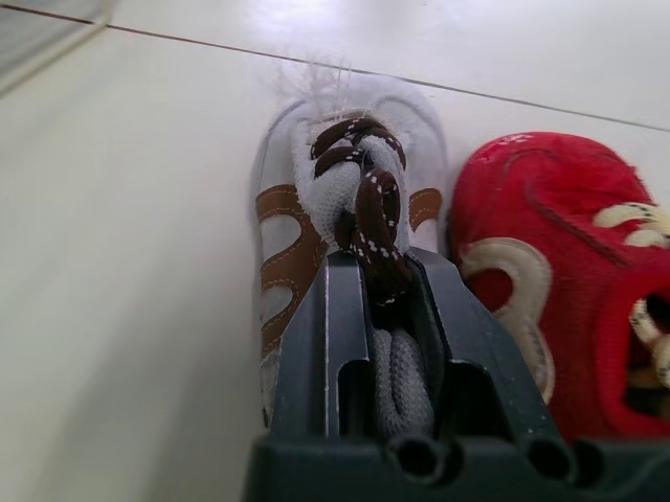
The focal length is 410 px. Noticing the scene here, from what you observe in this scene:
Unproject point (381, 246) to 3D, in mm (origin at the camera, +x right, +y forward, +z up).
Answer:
(9, 79, 1)

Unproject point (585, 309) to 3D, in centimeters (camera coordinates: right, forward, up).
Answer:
(5.7, 9.2, -1.4)

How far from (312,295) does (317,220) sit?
0.96 inches

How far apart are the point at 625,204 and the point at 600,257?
0.104 ft

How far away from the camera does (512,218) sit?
121 millimetres

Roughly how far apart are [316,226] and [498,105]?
15.9 cm

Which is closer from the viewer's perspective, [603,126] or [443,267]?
[443,267]

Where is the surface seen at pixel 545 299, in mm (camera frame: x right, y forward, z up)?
(52, 100, -12)

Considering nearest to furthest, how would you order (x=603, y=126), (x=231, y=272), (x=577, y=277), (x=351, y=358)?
(x=351, y=358) < (x=577, y=277) < (x=231, y=272) < (x=603, y=126)

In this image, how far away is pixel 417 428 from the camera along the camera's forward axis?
0.063 metres

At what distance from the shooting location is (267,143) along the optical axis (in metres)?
0.161

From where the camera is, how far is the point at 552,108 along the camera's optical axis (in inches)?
8.30

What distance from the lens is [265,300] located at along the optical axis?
12.1 centimetres

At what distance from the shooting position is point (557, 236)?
0.109m

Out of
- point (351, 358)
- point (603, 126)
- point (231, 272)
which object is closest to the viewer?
point (351, 358)

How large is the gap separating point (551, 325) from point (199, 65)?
0.186 metres

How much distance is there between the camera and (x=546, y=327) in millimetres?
96

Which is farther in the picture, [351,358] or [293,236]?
[293,236]

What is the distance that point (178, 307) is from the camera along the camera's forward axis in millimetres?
128

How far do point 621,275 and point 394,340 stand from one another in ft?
0.193

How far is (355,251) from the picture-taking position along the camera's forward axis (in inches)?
3.24

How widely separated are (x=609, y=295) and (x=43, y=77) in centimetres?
23.1

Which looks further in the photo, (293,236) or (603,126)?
(603,126)
